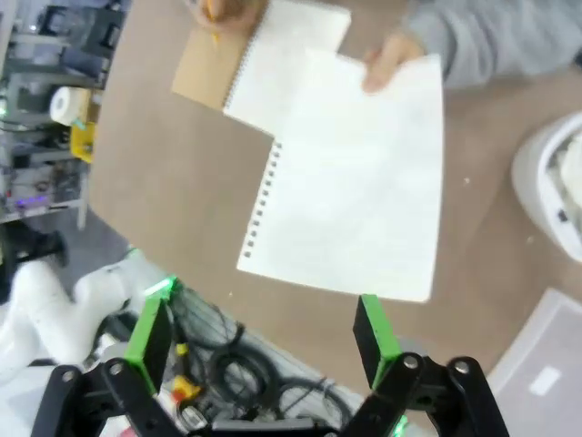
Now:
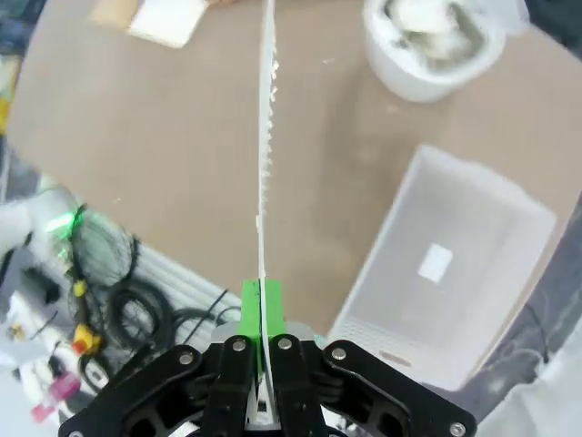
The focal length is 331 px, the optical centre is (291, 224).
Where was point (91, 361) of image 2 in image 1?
[189, 408]
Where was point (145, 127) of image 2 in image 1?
hidden
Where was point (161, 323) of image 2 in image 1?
[267, 386]
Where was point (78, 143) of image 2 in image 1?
[181, 228]
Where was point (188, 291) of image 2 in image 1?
[297, 362]
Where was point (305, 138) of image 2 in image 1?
[442, 264]
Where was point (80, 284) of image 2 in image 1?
[182, 345]
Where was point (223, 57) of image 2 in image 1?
hidden
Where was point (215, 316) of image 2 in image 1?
[324, 388]
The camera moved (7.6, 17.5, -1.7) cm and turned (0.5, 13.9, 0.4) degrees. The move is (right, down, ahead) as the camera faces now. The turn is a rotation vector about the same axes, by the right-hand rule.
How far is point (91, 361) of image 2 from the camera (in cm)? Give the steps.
Match in image 1: (189, 408)
Lens distortion: too large to triangulate
Estimated depth ≈ 78.7 cm
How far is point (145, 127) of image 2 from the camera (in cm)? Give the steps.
Match in image 1: hidden, so can't triangulate
Estimated depth ≈ 50.7 cm
